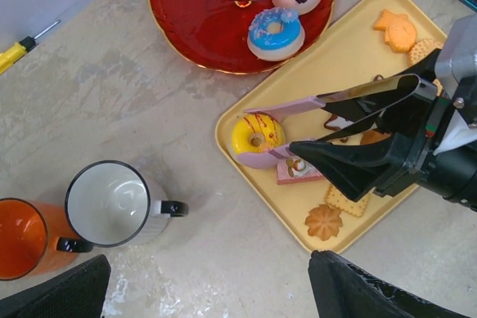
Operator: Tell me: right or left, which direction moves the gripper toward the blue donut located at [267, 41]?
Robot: right
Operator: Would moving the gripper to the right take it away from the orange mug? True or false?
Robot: true
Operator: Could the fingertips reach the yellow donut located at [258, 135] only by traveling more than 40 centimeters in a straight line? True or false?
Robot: false
